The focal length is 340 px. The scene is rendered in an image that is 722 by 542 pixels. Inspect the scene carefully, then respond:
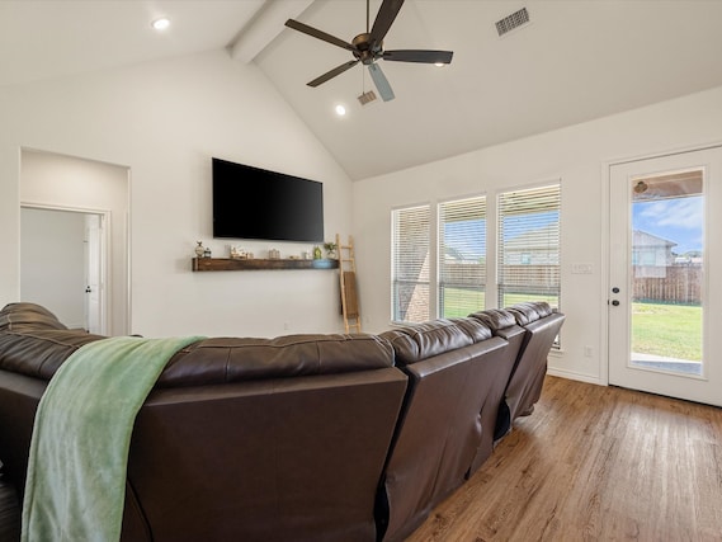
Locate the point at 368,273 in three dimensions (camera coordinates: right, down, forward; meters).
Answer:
(0.14, 0.05, 6.12)

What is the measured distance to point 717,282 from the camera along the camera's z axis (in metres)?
2.97

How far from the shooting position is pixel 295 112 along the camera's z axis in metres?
5.43

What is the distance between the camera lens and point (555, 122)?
380cm

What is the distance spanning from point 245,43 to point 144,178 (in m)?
2.17

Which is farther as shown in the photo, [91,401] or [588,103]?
[588,103]

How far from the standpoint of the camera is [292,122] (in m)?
5.41

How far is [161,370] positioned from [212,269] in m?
3.68

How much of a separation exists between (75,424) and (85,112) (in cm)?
395

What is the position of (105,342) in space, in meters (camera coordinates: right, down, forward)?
(-0.85, 0.24, 1.15)

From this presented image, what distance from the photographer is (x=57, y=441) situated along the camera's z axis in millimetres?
1014

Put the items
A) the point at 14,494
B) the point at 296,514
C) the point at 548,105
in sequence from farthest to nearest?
the point at 548,105 > the point at 14,494 > the point at 296,514

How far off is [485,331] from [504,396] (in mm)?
676

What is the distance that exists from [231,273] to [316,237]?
1515 mm

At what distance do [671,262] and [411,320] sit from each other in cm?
332

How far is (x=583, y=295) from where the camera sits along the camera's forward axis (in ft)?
12.1

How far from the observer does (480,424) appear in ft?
6.15

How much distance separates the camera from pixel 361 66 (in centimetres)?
420

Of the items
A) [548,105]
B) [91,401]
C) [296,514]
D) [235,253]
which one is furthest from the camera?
[235,253]

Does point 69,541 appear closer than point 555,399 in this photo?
Yes

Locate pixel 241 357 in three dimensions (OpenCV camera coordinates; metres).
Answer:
(-0.38, 0.28, 1.09)

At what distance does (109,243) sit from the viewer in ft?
15.4

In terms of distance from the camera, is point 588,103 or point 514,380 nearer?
point 514,380
